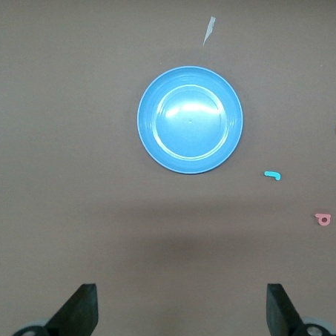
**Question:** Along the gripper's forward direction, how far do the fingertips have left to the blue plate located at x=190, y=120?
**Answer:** Ignoring sideways offset, the blue plate located at x=190, y=120 is ahead of the fingertips along the gripper's pointing direction by 40.5 cm.

